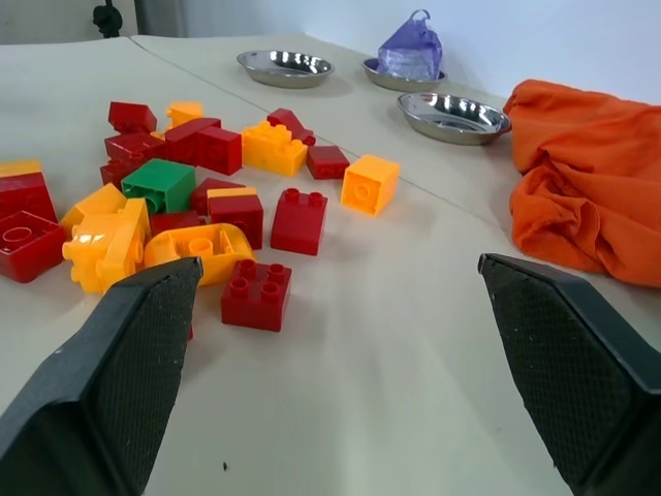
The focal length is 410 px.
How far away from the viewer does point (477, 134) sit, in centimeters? Somewhere near 45.1 centimeters.
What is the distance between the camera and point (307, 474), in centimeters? Roughly 15.8 centimeters from the viewpoint.
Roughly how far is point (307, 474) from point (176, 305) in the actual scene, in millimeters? Roughly 108 millimeters.
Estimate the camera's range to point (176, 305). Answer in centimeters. Approximately 8.6 centimeters.
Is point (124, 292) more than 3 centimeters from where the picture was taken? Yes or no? Yes.
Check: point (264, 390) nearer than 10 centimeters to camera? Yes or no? No.
